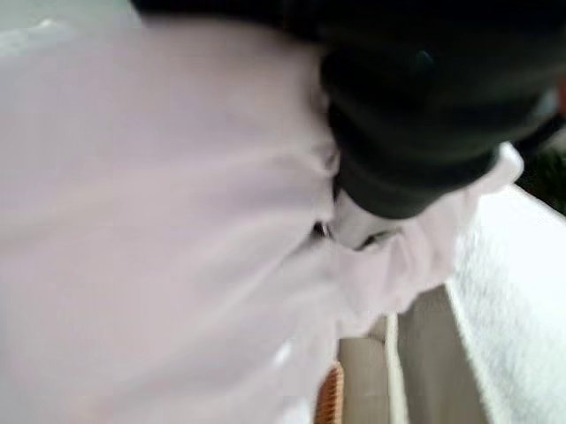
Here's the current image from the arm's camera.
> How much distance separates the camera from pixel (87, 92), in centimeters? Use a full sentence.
The camera sees pixel (87, 92) at a depth of 7.0 cm.
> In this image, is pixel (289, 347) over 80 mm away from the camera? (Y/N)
Y.
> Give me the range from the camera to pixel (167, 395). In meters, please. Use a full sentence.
Pixel (167, 395) is at a depth of 0.097 m.
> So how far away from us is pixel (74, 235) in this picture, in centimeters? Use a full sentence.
From the viewpoint of this photo, pixel (74, 235) is 7.7 cm away.
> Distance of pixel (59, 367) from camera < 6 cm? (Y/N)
N.
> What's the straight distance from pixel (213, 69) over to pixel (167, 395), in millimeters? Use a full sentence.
A straight line from pixel (213, 69) to pixel (167, 395) would be 107 mm long.
